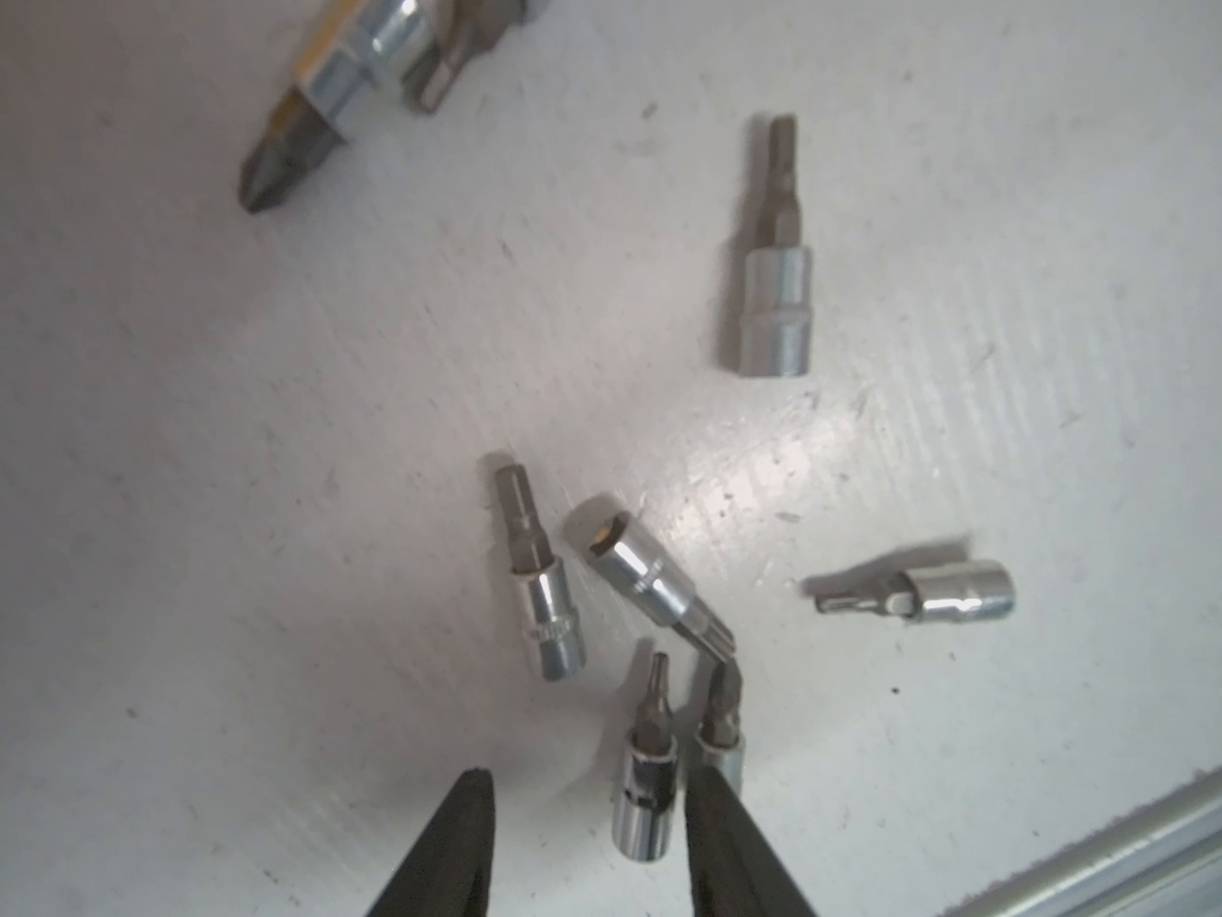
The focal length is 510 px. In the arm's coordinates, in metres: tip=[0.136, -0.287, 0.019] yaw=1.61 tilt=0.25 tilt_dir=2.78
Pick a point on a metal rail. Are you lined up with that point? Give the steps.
Metal rail: pixel (1136, 842)
Going straight down, the gripper lands at: (544, 748)
Error right in the image: about 0.144 m
Error up in the image: about -0.039 m
Image right, in the arm's axes = (cos(yaw), sin(yaw)) = (cos(1.61), sin(1.61)) = (-0.039, 0.999)
Image up, in the arm's axes = (-sin(yaw), cos(yaw)) = (-0.999, -0.039)
Move = error right * image right + error up * image up = 0.144 * (-0.039, 0.999) + (-0.039) * (-0.999, -0.039) = (0.033, 0.145) m
Target = tip + move = (0.136, -0.287) + (0.033, 0.145) = (0.169, -0.142) m
Length of the move = sqrt(0.033^2 + 0.145^2) = 0.149 m
Lined up (within 0.02 m)? 0.149 >= 0.02, so no
